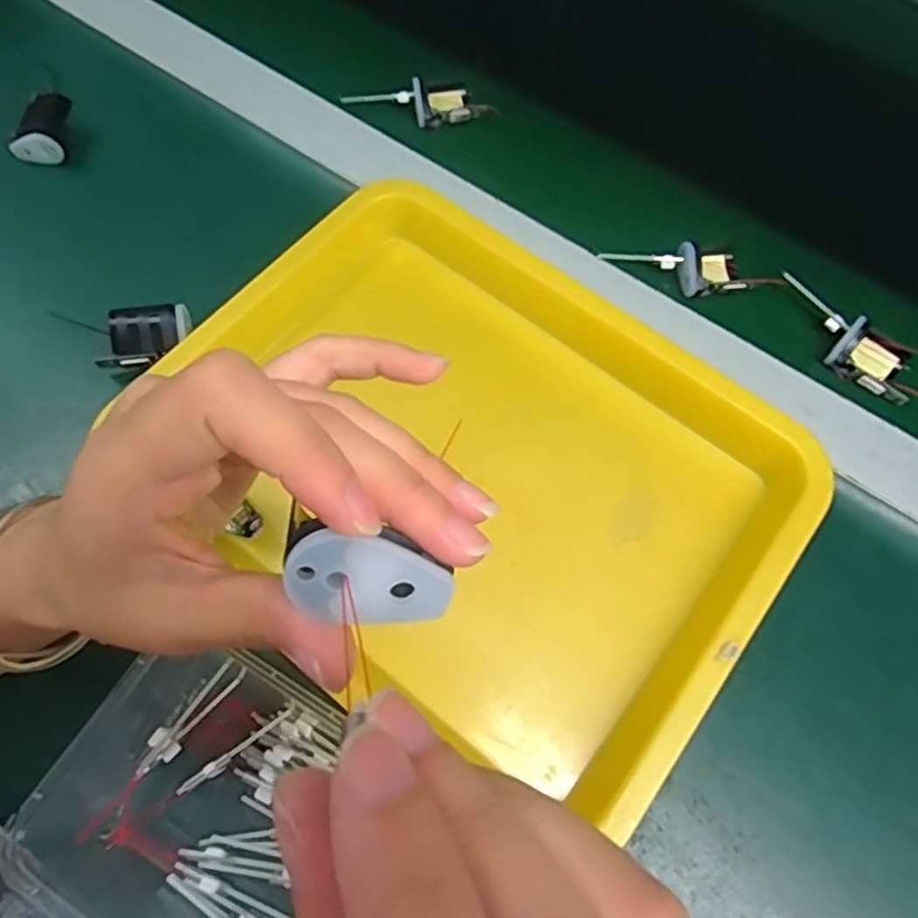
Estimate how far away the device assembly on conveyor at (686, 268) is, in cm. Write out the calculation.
Opposite edges: (597, 255), (785, 284)
Real size ≈ 12.5 cm
Size in pixels = √((785 - 597)² + (284 - 255)²) = 190 px
Focal length ≈ 660 px
Distance = focal length · real size / size in pixels = 660 · 12.5 / 190 = 43.4 cm
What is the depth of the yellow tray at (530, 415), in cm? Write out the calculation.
Opposite edges: (194, 330), (732, 671)
Real size ≈ 35.3 cm
Size in pixels = √((732 - 194)² + (671 - 330)²) = 637 px
Distance = focal length · real size / size in pixels = 660 · 35.3 / 637 = 36.6 cm
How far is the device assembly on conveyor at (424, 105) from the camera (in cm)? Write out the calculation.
Opposite edges: (339, 98), (499, 112)
Real size ≈ 11.9 cm
Size in pixels = √((499 - 339)² + (112 - 98)²) = 161 px
Distance = focal length · real size / size in pixels = 660 · 11.9 / 161 = 48.8 cm
